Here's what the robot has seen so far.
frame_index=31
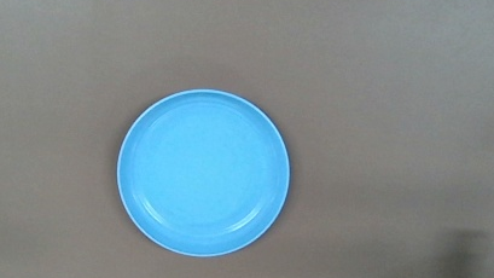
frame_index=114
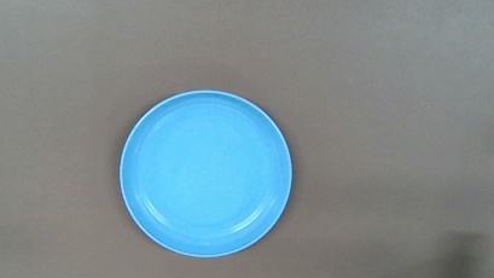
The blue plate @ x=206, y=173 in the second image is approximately 20cm in width.
